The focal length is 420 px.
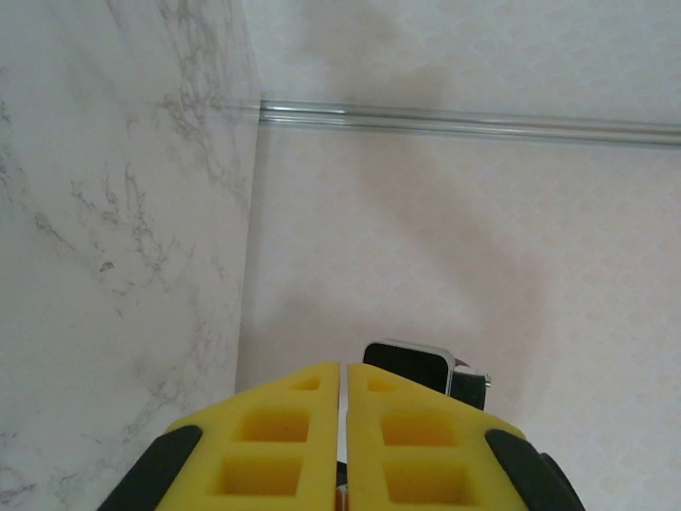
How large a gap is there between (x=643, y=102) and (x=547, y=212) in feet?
0.773

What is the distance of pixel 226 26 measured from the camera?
459mm

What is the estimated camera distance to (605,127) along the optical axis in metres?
0.768

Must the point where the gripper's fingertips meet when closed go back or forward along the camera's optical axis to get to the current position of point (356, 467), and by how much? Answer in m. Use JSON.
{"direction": "back", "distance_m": 0.039}

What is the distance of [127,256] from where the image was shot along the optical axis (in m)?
0.254

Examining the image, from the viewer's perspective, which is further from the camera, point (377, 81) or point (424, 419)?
point (377, 81)

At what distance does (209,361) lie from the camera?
46.0cm

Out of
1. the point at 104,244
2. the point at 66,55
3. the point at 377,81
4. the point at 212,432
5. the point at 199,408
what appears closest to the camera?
the point at 212,432

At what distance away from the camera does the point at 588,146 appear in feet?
2.600

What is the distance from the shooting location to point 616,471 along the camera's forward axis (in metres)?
0.671

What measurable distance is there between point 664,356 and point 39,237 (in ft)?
2.937

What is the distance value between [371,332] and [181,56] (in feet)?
1.648

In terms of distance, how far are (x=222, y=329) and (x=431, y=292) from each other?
1.198 feet

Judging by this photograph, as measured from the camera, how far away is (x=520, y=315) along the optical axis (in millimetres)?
718

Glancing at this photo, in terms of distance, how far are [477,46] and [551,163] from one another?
1.004ft

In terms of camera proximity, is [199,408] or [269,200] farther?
[269,200]

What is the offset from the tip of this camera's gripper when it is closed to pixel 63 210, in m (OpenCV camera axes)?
(-0.127, -0.050, 0.093)

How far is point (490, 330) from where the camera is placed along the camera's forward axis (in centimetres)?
71.0

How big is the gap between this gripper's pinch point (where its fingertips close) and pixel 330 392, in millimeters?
21

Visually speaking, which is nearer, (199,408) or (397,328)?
(199,408)

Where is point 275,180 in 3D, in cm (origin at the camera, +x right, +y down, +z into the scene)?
(-11.5, -13.2, 75.0)

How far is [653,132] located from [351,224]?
0.594 metres

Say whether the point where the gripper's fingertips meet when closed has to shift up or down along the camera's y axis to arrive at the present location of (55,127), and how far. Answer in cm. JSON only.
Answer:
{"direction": "up", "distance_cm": 8.5}

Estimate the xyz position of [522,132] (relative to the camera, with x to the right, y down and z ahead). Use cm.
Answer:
(34.2, -22.6, 77.1)

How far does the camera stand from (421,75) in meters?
0.662

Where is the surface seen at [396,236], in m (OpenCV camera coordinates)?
(0.101, -0.030, 0.738)

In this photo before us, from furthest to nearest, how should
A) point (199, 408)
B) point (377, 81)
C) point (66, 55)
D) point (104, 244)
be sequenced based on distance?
point (377, 81) > point (199, 408) > point (104, 244) > point (66, 55)
